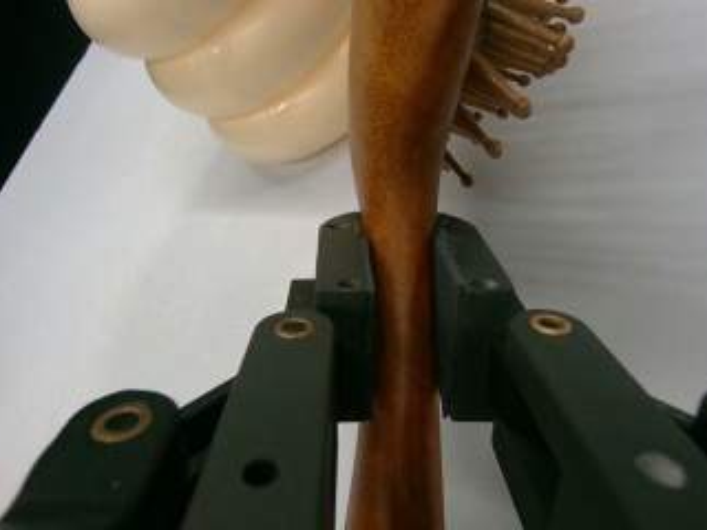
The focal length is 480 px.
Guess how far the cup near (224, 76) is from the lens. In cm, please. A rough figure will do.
Roughly 17 centimeters

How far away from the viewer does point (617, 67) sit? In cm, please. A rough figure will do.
Roughly 15 centimeters

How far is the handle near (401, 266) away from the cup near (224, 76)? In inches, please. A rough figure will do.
Roughly 5 inches

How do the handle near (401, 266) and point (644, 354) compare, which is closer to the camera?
The handle near (401, 266)

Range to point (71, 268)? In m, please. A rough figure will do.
Roughly 0.29 meters

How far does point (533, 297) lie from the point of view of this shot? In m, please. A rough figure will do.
Roughly 0.13 meters

